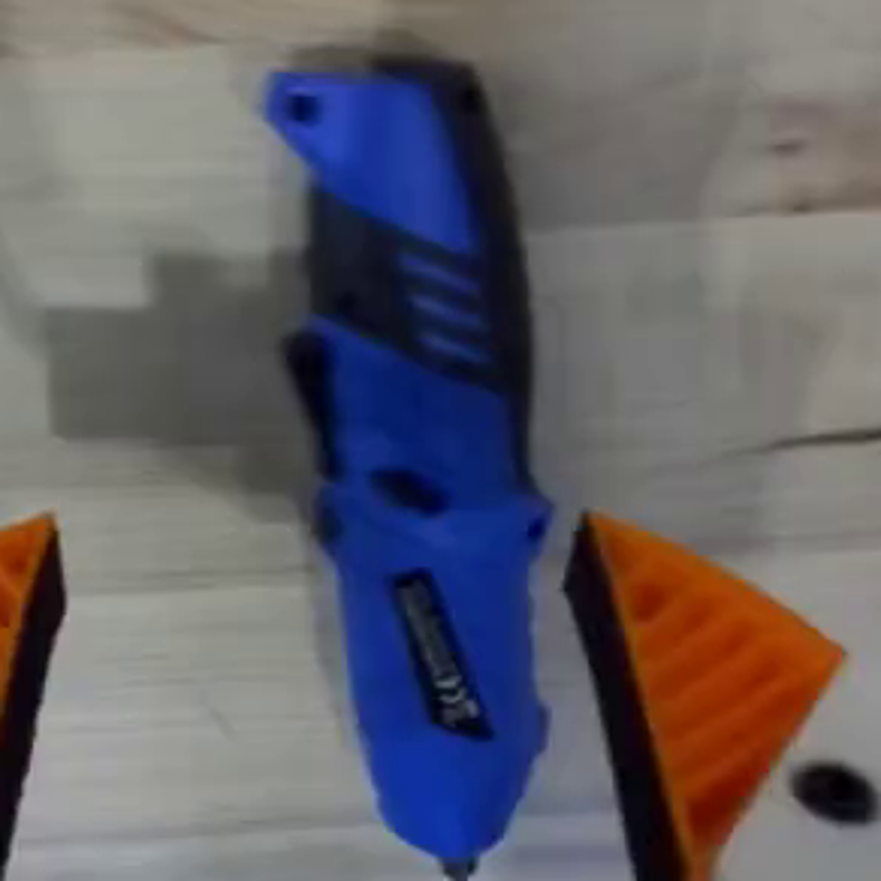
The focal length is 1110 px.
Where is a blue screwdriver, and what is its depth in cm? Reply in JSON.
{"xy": [411, 357], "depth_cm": 23.1}
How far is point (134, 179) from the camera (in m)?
0.252
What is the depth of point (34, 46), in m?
0.240
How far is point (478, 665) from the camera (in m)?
0.259
